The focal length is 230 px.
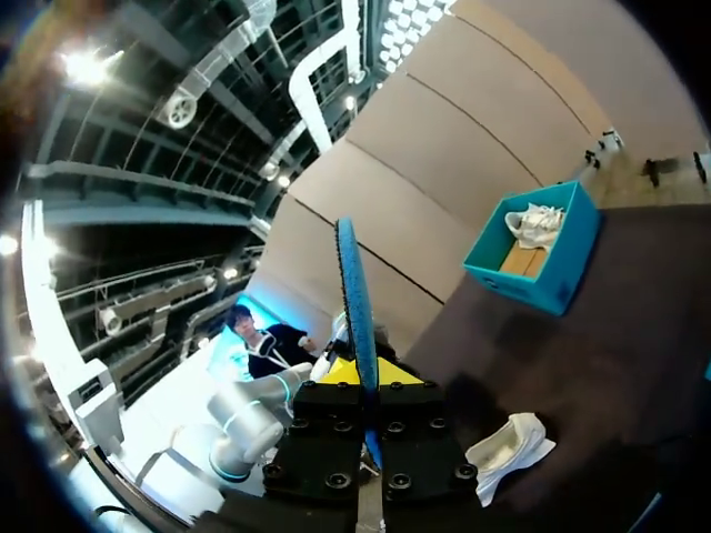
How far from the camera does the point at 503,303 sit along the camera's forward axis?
62.9 centimetres

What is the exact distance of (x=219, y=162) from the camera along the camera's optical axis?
408.6 cm

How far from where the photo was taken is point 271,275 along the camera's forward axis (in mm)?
2018

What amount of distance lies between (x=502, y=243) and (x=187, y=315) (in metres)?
7.835

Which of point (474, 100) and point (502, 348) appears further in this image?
point (474, 100)

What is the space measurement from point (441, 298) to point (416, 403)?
5.817 feet

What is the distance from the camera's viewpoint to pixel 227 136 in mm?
3684

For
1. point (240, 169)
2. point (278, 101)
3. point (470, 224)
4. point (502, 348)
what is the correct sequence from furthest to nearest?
point (240, 169) > point (278, 101) > point (470, 224) > point (502, 348)

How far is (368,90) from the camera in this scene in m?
4.798

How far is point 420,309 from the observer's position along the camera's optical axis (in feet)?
5.903

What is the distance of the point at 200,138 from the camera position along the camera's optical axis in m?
3.025

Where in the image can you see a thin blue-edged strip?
[358,288]

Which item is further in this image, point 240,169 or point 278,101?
point 240,169

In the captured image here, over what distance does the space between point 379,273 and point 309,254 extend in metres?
0.569

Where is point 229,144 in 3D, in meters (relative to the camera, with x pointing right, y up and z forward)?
(-3.168, 2.877, 3.951)

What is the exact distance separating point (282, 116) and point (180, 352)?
25.114ft

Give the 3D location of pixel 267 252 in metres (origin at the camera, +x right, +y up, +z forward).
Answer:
(-0.903, 0.180, 1.893)

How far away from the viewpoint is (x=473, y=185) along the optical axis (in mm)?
1735
